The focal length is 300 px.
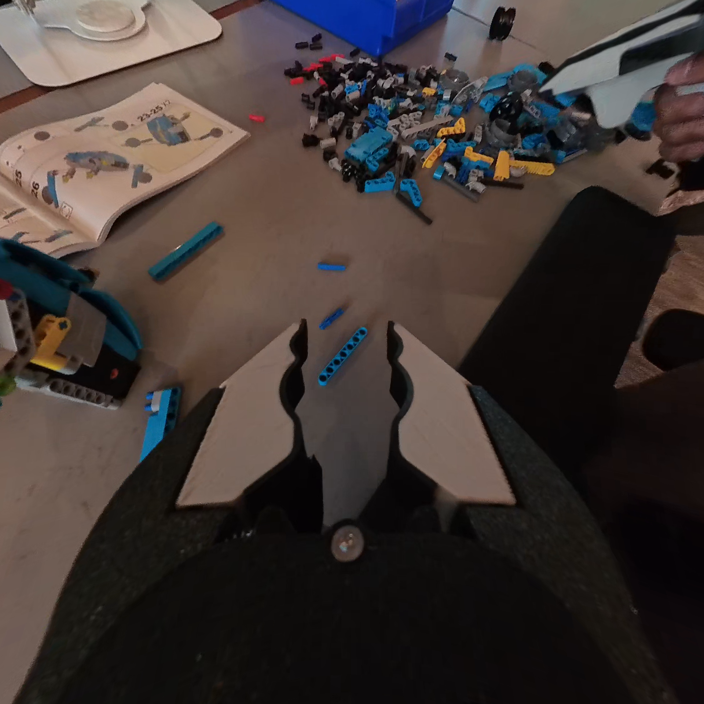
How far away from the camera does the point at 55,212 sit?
251mm

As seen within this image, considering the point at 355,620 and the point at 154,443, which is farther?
the point at 154,443

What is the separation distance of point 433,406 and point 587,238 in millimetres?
298

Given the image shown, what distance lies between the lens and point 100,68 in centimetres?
32.5

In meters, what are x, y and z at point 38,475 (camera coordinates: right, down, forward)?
(-0.194, 0.077, 0.183)

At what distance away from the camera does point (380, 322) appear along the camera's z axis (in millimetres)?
244

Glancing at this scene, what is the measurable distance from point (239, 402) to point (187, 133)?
13.67 inches

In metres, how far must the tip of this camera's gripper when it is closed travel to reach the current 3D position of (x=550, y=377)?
0.16

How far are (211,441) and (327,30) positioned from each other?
562 millimetres

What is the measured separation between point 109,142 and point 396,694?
414mm

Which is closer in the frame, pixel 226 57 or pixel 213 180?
pixel 213 180

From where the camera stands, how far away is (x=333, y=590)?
46mm

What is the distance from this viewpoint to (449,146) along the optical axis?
322 mm

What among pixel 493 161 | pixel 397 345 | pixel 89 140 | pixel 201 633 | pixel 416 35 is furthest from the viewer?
pixel 416 35

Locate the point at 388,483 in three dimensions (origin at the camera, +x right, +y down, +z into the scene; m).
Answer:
(0.023, 0.085, 0.190)

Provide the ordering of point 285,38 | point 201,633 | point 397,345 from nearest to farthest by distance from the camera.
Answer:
1. point 201,633
2. point 397,345
3. point 285,38

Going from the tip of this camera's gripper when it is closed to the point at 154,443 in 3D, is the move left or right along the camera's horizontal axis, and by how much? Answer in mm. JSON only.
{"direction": "left", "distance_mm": 123}

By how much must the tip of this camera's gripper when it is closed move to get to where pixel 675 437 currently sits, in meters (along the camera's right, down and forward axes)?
(0.214, 0.071, 0.043)

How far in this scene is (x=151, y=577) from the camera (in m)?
0.05

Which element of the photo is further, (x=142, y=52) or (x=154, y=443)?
(x=142, y=52)

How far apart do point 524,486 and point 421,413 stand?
0.03 m

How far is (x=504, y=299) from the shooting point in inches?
10.12

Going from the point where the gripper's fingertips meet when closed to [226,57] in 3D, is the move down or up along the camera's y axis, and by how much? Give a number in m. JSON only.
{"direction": "up", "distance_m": 0.343}

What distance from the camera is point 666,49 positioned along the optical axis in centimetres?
21.6

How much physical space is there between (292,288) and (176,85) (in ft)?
0.97

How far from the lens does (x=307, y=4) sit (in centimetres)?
38.9

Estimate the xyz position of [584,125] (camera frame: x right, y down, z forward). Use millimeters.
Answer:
(287, -280, 365)
